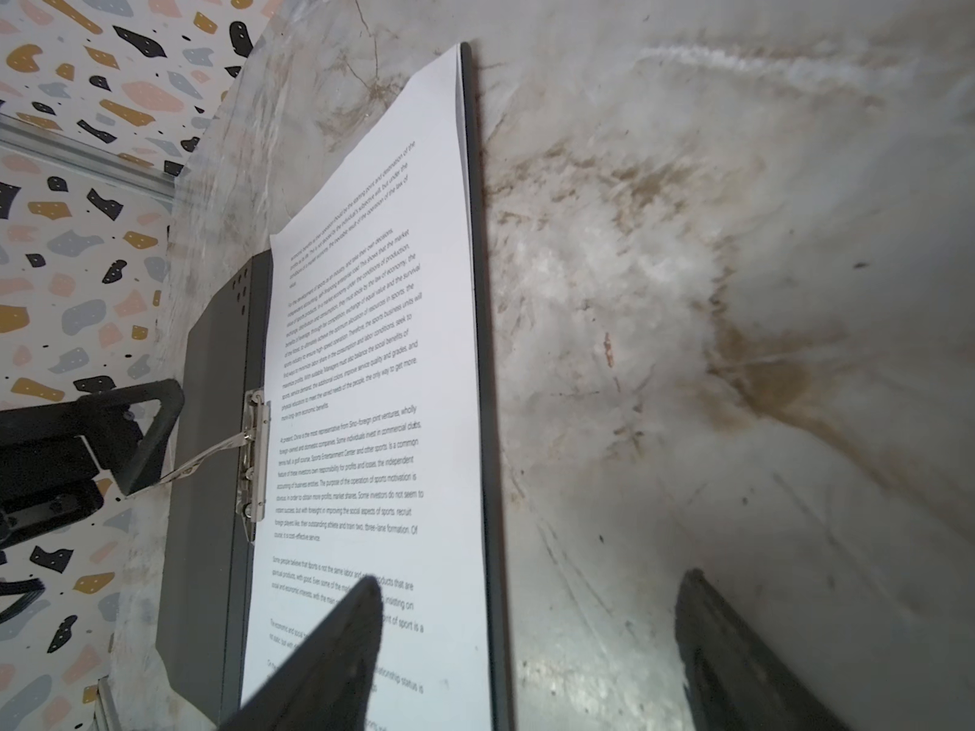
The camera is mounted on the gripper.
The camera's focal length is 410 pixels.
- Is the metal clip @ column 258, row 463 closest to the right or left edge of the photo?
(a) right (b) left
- b
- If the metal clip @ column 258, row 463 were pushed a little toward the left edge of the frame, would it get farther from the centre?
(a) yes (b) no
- a
